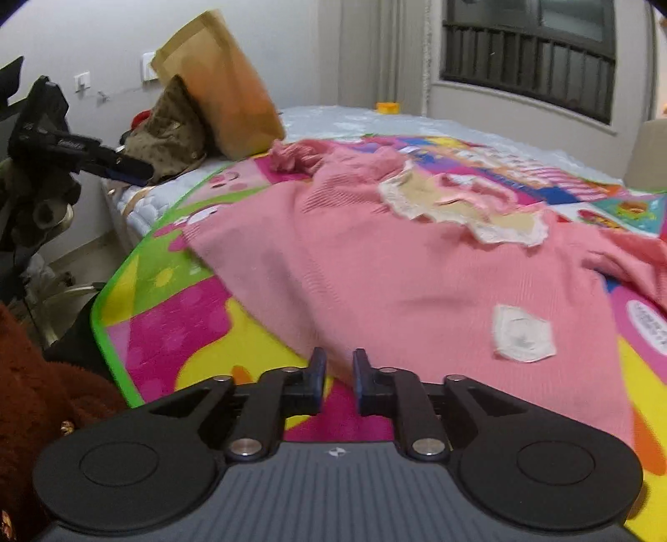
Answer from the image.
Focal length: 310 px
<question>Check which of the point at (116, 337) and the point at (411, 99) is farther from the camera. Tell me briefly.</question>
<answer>the point at (411, 99)</answer>
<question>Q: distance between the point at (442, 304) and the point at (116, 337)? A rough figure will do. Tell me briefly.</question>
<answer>approx 11 in</answer>
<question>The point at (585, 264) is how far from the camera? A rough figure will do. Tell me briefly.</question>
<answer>Around 9 in.</answer>
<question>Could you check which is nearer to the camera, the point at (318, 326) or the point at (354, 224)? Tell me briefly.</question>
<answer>The point at (318, 326) is the nearer one.</answer>
